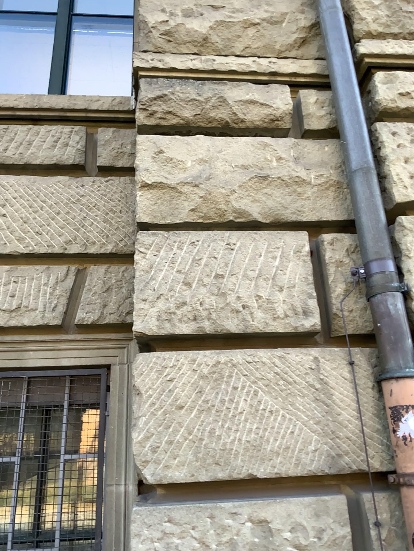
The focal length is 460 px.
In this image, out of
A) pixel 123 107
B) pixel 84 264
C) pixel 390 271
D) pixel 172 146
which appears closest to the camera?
pixel 390 271

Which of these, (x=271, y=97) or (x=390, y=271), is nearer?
(x=390, y=271)

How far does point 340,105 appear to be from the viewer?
208 centimetres

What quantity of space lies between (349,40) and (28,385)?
2300mm

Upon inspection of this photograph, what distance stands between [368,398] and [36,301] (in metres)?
1.49

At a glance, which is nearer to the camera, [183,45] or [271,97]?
[271,97]

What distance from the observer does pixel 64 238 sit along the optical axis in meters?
2.24

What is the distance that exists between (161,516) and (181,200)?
3.96 feet

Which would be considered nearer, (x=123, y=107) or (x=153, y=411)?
(x=153, y=411)

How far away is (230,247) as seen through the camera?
187 cm

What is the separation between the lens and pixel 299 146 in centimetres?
214

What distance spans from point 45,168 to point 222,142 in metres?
0.96

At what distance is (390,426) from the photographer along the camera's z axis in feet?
5.36

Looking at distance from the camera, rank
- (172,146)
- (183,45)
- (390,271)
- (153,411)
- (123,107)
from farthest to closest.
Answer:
(123,107) → (183,45) → (172,146) → (390,271) → (153,411)

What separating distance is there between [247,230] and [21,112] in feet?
4.95

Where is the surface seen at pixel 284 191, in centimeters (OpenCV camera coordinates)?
(35, -35, 203)

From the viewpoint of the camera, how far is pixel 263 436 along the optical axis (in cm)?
160

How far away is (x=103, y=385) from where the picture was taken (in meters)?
2.14

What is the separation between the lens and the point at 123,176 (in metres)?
2.42

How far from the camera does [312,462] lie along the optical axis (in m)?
1.59

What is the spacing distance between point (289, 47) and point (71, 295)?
1.72m

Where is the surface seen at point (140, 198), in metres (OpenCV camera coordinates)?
(-0.28, -0.31, 1.98)

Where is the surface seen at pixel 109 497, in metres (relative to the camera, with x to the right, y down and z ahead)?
(-0.40, 0.96, 1.92)
